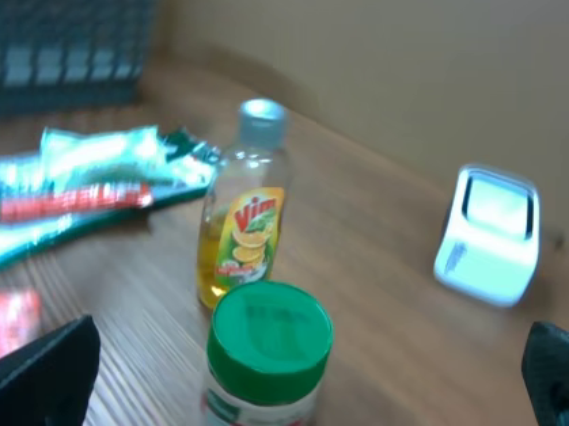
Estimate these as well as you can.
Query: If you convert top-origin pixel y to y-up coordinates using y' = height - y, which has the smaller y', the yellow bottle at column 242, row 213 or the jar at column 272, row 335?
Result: The jar.
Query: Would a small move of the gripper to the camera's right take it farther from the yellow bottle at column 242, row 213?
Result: Yes.
